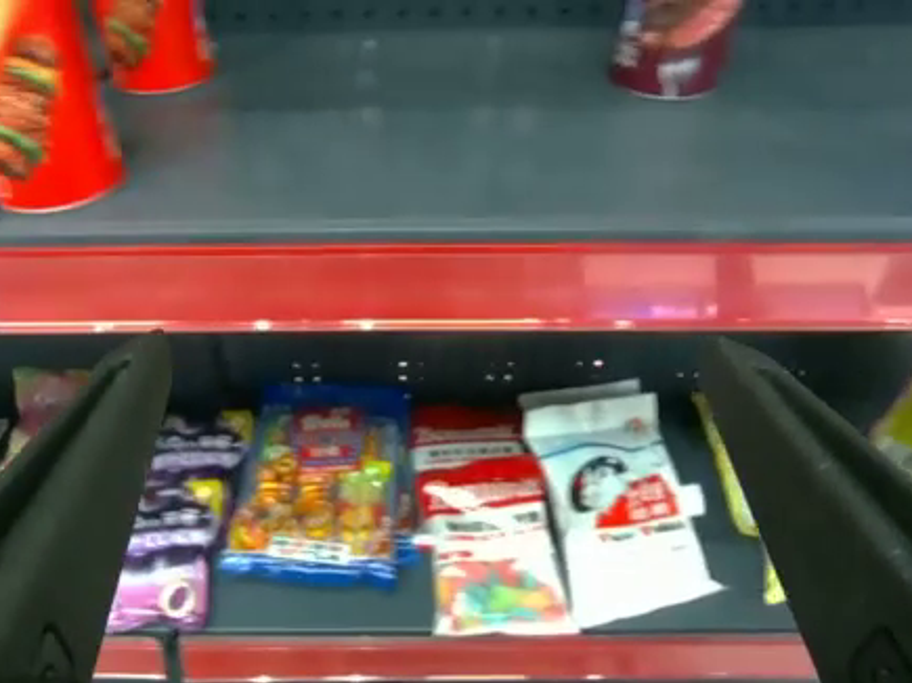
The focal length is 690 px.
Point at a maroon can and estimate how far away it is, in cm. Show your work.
Location: (671, 51)
Opposite edges: (617, 49), (726, 49)
Size in pixels = 726 - 617 = 109 px
Physical size: about 6.0 cm
Depth = focal length * physical size / size in pixels = 690 * 6.0 / 109 = 38.0 cm
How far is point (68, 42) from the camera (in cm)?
29.8
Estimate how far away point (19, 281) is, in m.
0.313
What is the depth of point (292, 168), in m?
0.353
